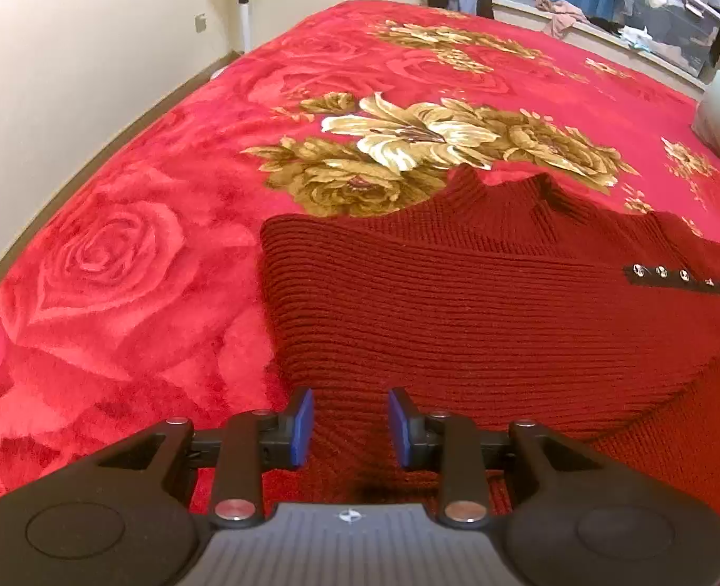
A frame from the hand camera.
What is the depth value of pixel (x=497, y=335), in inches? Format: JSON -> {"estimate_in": 9.0}
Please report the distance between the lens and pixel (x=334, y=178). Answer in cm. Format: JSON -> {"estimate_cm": 35.9}
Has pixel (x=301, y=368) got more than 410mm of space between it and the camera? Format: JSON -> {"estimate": false}
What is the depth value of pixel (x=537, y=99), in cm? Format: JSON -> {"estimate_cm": 57.0}
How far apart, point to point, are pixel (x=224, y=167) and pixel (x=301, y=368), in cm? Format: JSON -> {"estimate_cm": 25.2}
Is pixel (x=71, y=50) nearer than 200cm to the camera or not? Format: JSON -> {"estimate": true}
